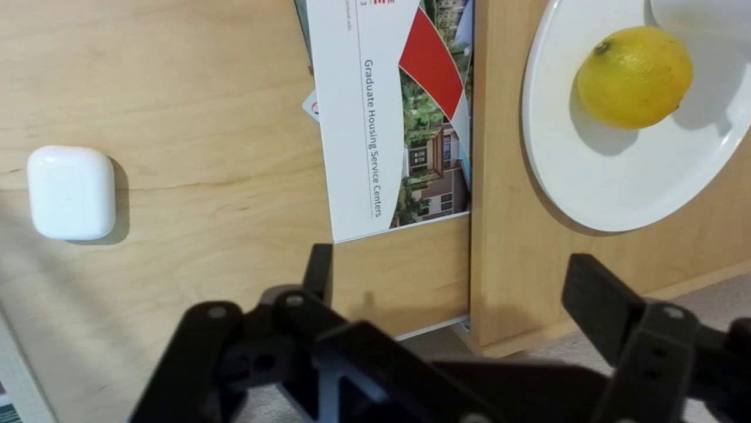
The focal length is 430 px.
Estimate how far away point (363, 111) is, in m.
0.326
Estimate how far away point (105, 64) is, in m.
0.262
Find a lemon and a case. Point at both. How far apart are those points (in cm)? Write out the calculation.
Lemon: pixel (635, 77), depth ≈ 29.1 cm
Case: pixel (71, 193), depth ≈ 26.7 cm
Difference across the image ≈ 37.3 cm
Depth difference = 29.1 - 26.7 = 2.4 cm
Total distance = sqrt(difference across the image^2 + depth difference^2) = sqrt(37.3^2 + 2.4^2) = 37.4 cm
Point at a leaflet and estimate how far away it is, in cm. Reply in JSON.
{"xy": [357, 130], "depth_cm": 33.1}
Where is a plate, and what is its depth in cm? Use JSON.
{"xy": [610, 188], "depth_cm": 38.6}
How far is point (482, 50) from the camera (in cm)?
32.0
